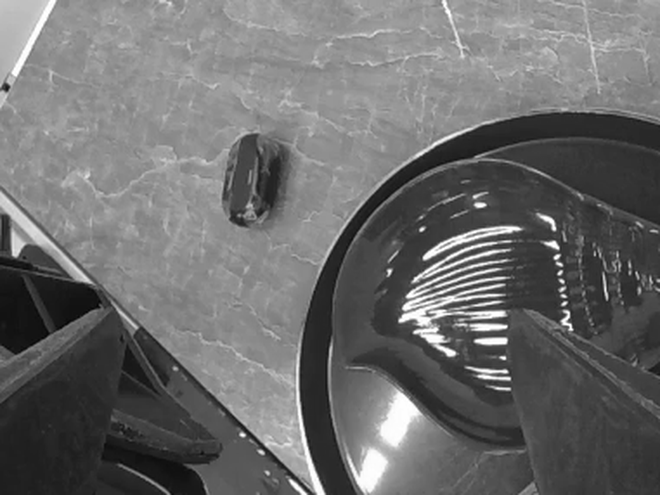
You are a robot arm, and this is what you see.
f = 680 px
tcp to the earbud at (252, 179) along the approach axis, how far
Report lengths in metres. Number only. 0.25
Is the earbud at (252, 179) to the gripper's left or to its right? left
